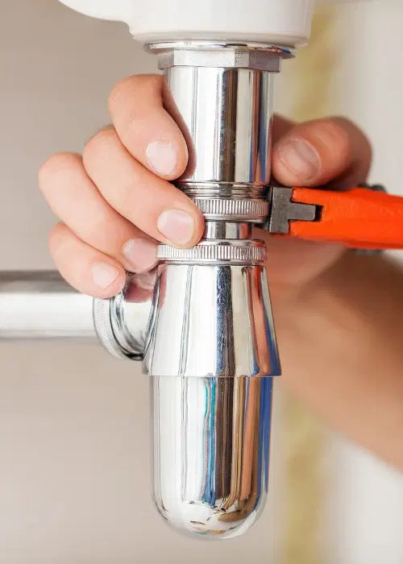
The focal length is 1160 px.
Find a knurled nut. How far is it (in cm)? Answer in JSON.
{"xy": [216, 252], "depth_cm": 41.7}
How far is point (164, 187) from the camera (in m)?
0.432
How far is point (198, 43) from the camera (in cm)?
40.4
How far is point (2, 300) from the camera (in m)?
0.479
